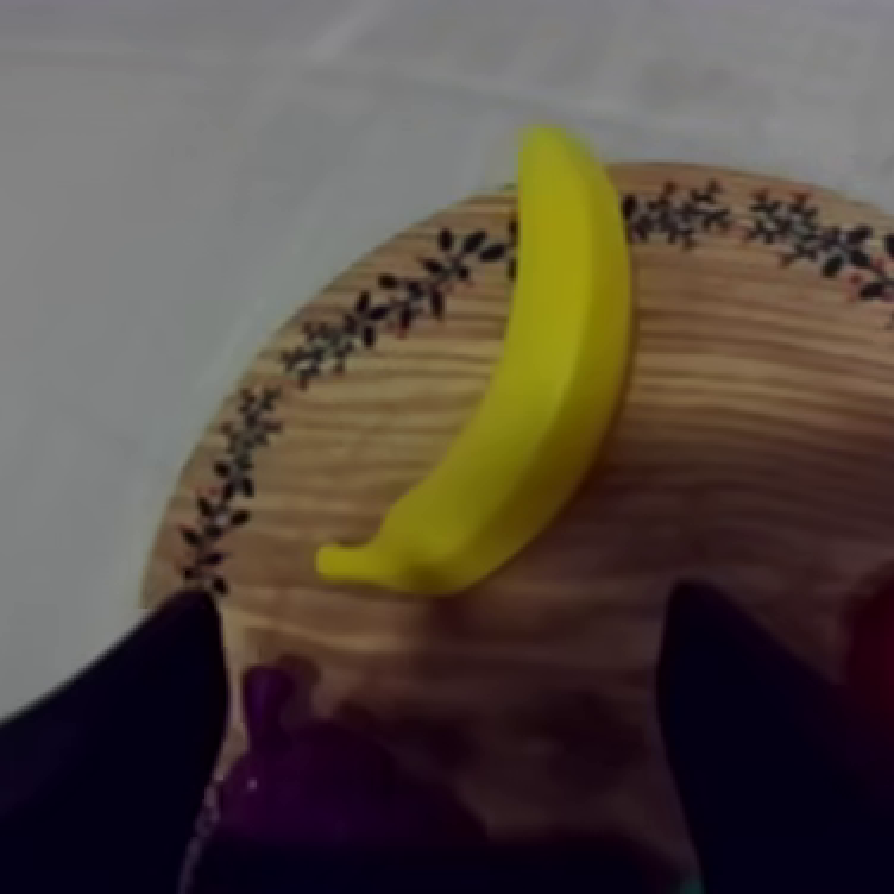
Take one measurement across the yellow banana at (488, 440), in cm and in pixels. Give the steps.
Actual size ≈ 12.8 cm
Edge pixels: (413, 593), (614, 186)
Apparent size = √((614 - 413)² + (593 - 186)²) = 454 px
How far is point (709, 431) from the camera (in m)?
0.24
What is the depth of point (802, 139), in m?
0.26
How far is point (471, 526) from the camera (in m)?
0.24
